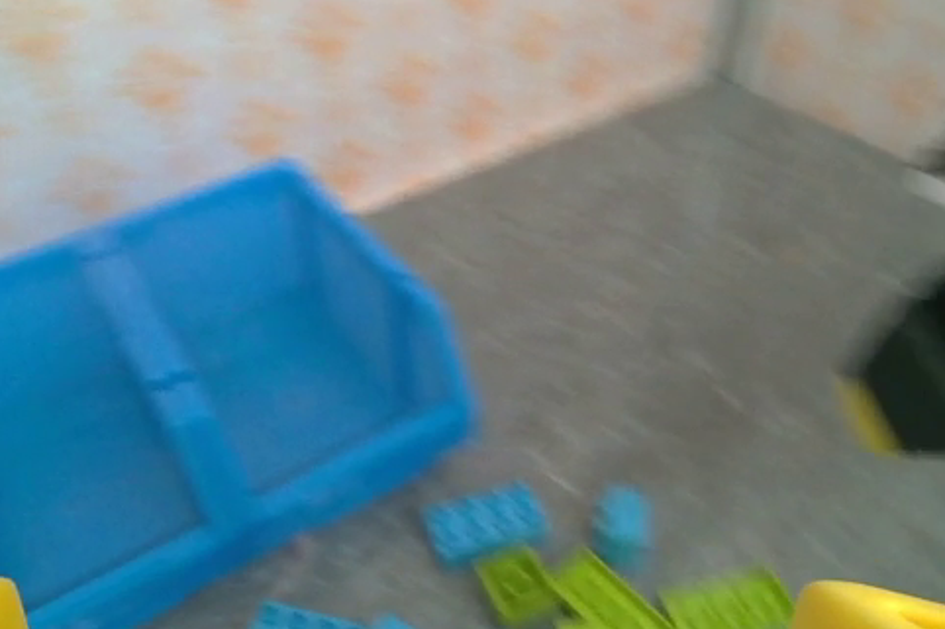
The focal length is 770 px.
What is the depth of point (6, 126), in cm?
53.4
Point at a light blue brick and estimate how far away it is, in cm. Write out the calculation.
Location: (471, 528)
Opposite edges: (430, 539), (542, 509)
Span in pixels = √((542 - 430)² + (539 - 509)²) = 116 px
True span ≈ 6.6 cm
Depth = focal length · true span / span in pixels = 770 · 6.6 / 116 = 43.8 cm
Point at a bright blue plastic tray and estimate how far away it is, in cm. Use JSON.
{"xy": [114, 414], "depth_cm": 53.7}
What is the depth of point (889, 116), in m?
0.753
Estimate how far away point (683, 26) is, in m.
0.839
